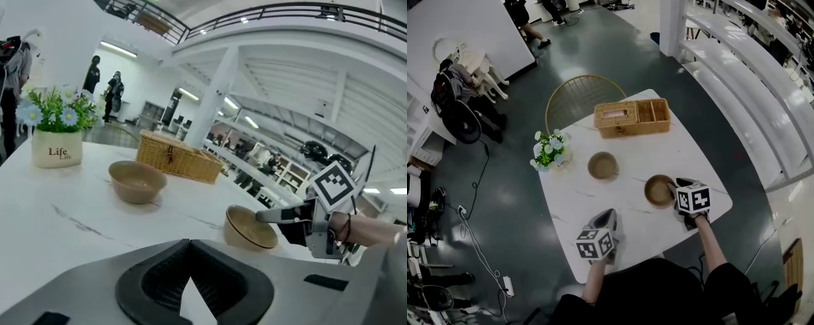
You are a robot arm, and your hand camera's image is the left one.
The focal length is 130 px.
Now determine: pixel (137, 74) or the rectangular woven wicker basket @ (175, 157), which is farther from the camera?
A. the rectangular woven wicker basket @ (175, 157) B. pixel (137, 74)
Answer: B
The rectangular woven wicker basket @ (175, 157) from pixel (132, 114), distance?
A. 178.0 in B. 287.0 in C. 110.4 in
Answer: A
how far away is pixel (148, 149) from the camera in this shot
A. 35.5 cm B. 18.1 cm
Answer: A
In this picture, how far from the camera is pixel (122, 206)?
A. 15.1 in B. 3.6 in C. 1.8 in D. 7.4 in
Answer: D
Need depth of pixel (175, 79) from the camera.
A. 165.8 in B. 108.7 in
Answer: A
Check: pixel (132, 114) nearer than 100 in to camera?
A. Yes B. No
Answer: B
